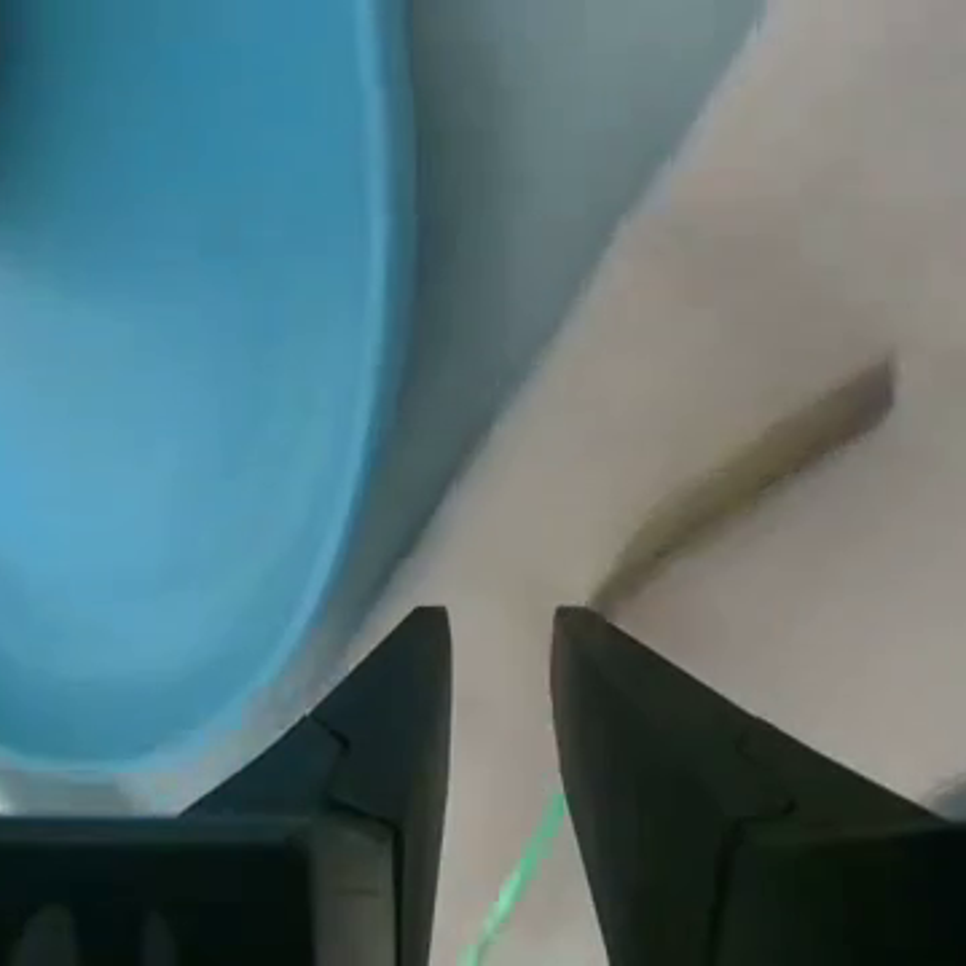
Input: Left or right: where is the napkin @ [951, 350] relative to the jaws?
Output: Right.
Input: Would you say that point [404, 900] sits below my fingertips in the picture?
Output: Yes.
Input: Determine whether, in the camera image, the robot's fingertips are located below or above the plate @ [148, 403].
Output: Below.
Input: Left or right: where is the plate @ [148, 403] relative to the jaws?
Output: Left.
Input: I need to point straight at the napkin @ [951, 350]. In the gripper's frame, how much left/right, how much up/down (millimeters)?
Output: 52 millimeters to the right / 35 millimeters up.
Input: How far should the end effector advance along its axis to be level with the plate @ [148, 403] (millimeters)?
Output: 75 millimeters.
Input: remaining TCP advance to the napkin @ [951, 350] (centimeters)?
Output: 0.6 centimeters.
